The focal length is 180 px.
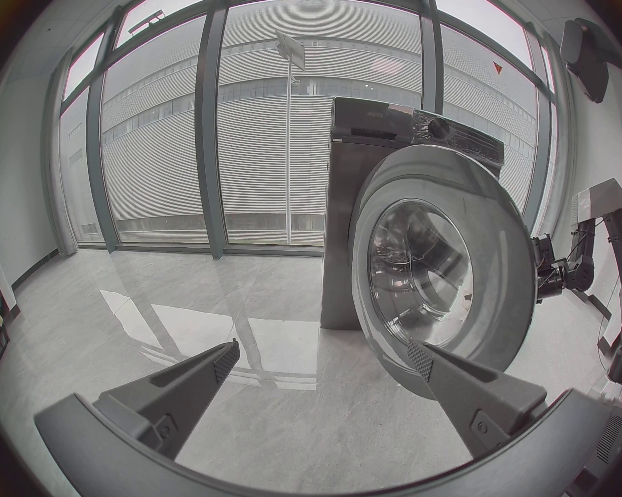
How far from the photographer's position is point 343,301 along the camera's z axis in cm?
66.0

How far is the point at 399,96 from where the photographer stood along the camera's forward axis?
0.902m

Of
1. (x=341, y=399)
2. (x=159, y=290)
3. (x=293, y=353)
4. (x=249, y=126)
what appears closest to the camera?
(x=341, y=399)

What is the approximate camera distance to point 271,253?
4.510ft

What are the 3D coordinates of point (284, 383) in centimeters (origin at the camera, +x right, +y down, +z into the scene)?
(-9.6, 46.8, 53.4)

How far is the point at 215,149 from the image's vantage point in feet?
3.620

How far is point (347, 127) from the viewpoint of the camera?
403 mm

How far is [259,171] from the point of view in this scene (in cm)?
118.0

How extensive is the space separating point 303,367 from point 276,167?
116.3cm

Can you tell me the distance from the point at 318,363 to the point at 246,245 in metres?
1.076

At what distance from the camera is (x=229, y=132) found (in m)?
1.062

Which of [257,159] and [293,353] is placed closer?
[293,353]

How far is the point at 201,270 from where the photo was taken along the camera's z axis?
3.839ft

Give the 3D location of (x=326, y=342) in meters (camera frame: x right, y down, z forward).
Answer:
(0.063, 0.391, 0.698)

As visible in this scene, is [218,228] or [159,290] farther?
[218,228]

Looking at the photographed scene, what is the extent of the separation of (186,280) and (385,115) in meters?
1.336

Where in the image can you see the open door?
(445,264)

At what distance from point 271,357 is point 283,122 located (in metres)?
1.306
